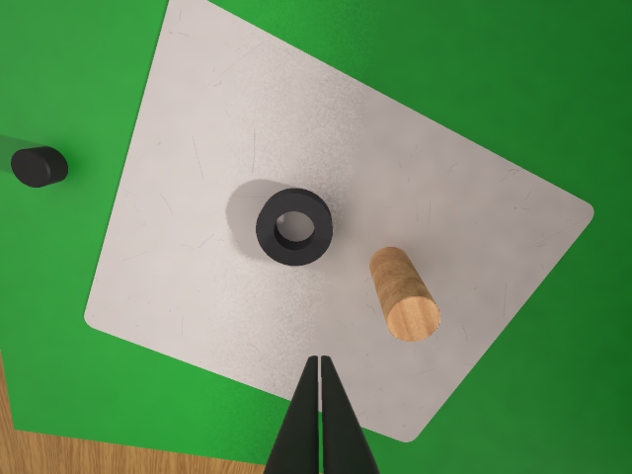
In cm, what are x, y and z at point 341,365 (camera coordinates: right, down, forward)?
(2.5, 12.6, 33.3)

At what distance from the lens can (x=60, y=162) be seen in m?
0.260

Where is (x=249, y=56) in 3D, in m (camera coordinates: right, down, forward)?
(-0.047, -0.126, 0.238)

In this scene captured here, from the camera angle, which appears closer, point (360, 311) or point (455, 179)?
point (455, 179)

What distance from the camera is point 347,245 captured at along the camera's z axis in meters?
0.288

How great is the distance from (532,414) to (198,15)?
470 mm

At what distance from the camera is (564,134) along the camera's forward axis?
0.256 metres

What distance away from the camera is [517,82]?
0.244 metres

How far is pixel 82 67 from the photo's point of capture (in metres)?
0.243

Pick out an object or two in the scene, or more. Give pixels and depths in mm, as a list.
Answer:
- cylinder [403,295]: 215 mm

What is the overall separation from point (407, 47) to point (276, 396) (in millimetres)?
334

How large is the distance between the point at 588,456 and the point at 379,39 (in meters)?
0.479

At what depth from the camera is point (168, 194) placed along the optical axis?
274 millimetres

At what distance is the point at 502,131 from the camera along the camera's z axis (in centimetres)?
25.6

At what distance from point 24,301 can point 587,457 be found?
0.601 metres

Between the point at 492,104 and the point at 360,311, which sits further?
the point at 360,311

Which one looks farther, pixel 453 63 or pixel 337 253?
pixel 337 253

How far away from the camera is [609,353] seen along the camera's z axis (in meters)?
0.326
